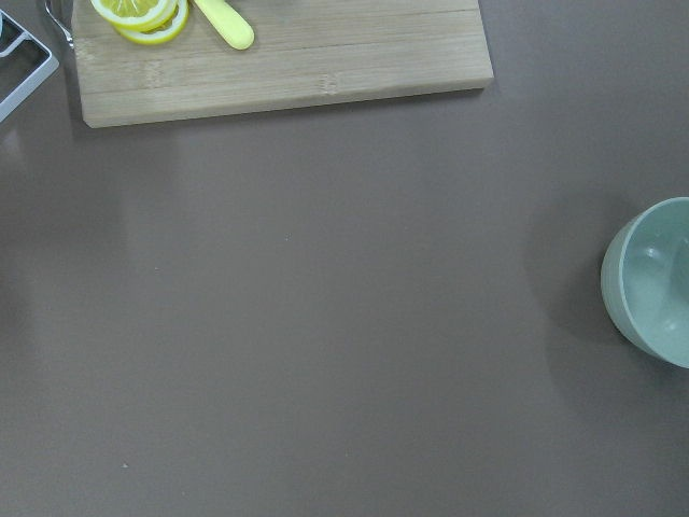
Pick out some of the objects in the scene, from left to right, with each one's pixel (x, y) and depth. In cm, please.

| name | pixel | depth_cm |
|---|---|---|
| lemon slice | [170, 29] | 37.3 |
| yellow-green knife handle | [236, 31] | 37.8 |
| wooden cutting board | [304, 53] | 39.6 |
| light green bowl | [645, 270] | 43.9 |

